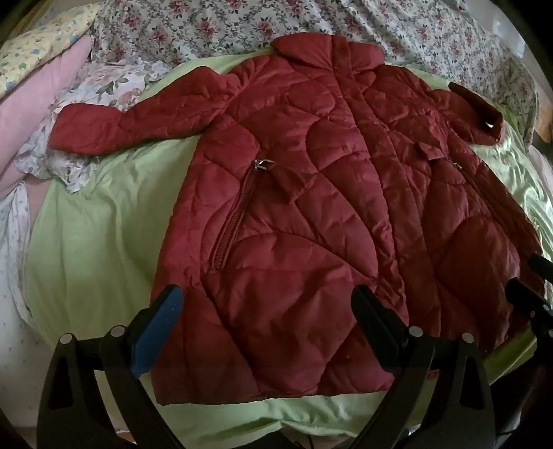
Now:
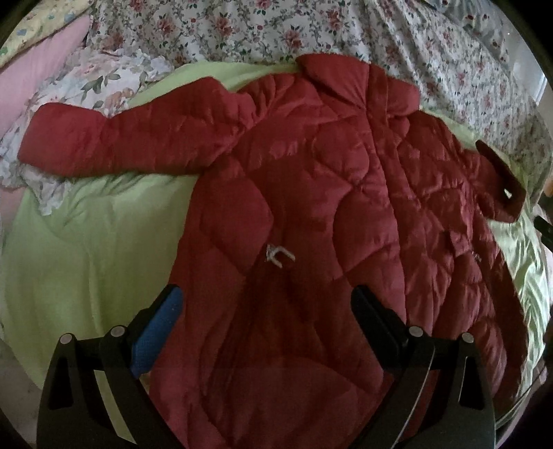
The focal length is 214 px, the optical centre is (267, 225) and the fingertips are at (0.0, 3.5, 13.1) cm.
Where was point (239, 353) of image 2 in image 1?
[235, 236]
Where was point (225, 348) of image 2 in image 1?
[223, 233]
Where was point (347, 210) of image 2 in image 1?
[316, 132]
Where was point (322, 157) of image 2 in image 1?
[294, 102]
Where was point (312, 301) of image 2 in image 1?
[293, 189]
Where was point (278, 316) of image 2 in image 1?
[267, 203]
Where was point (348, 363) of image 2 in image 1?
[335, 239]
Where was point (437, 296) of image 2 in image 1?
[417, 191]
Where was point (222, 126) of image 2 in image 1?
[216, 96]
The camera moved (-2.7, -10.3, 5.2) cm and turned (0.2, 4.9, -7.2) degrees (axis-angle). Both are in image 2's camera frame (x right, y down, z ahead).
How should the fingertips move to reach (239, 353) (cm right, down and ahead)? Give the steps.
Same point in image 1: (235, 236)
Lens distortion: too large to triangulate
Estimated depth ≈ 15.4 cm
Right of the camera ≈ -2.3 cm
Down from the camera ≈ 10.6 cm
From the fingertips = (right, down, depth) - fingertips = (-2.3, 10.6, 15.4) - (0.0, 3.5, 13.1) = (-2.3, 7.1, 2.3) cm
Would closing now pinch that exact spot? no
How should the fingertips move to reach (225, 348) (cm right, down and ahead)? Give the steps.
Same point in image 1: (223, 233)
Lens distortion: too large to triangulate
Estimated depth ≈ 15.2 cm
Right of the camera ≈ -3.4 cm
Down from the camera ≈ 10.0 cm
From the fingertips = (right, down, depth) - fingertips = (-3.4, 10.0, 15.2) - (0.0, 3.5, 13.1) = (-3.4, 6.5, 2.1) cm
Would closing now pinch that exact spot? no
